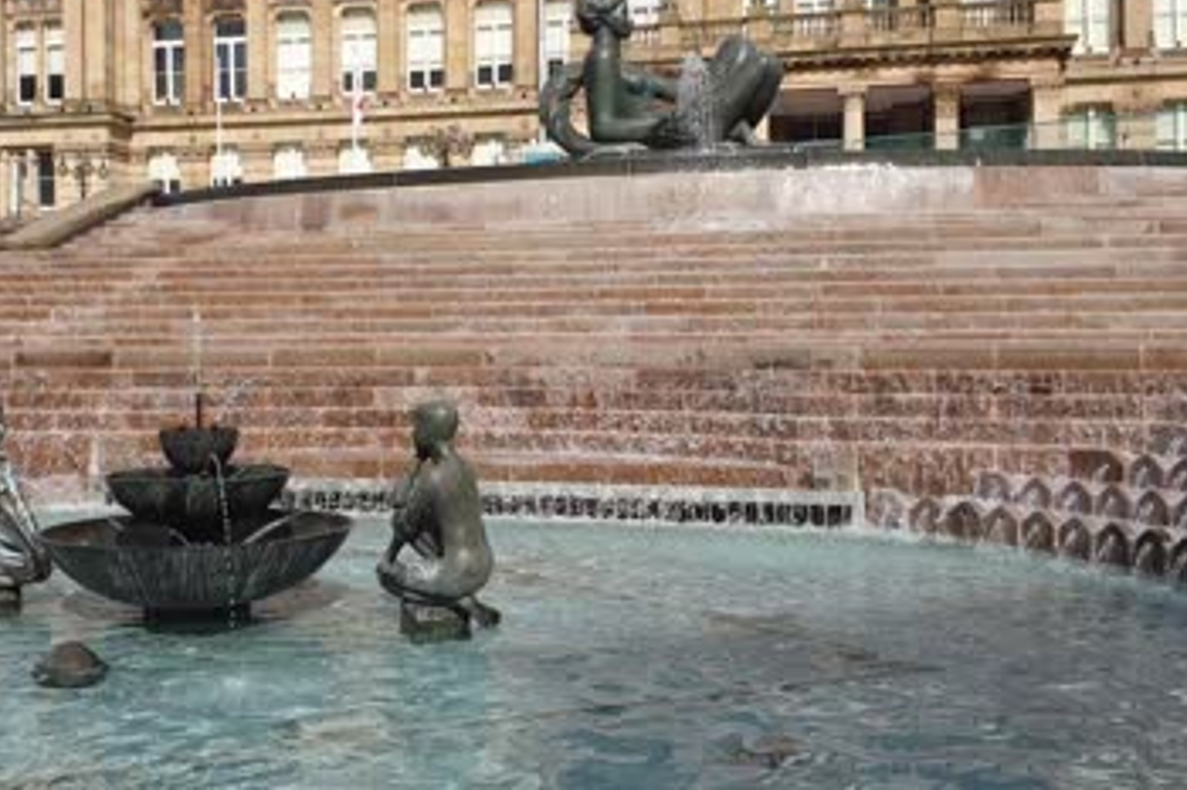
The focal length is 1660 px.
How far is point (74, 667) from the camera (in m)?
7.51
